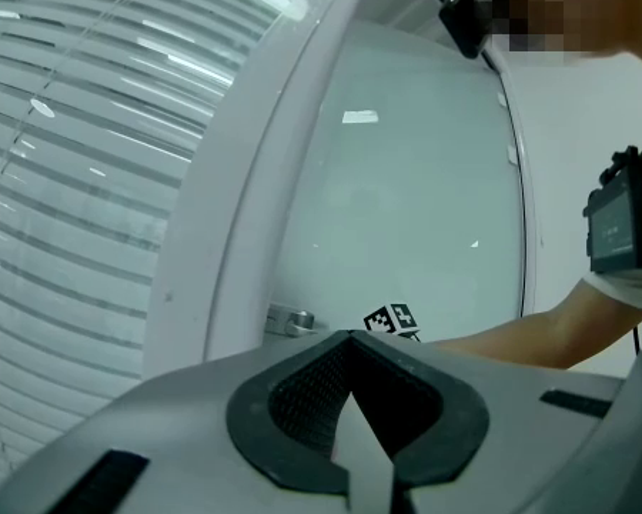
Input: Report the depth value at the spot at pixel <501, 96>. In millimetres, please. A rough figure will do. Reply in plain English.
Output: Estimated at 691 mm.
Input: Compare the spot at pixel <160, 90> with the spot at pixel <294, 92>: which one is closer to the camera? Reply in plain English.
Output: The spot at pixel <160, 90> sits closer.
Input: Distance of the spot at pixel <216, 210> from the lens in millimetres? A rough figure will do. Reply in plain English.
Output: 168 mm, roughly.
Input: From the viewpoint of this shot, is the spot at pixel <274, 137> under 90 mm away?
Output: no
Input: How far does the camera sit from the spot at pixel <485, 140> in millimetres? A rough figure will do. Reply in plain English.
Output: Looks like 582 mm.
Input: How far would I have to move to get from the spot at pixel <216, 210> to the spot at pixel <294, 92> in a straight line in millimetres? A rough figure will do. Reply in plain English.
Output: About 150 mm, straight-line.
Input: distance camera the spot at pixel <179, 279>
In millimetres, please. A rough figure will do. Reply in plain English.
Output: Maybe 156 mm.
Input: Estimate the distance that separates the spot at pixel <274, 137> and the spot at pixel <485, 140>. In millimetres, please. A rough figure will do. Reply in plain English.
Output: approx 816 mm
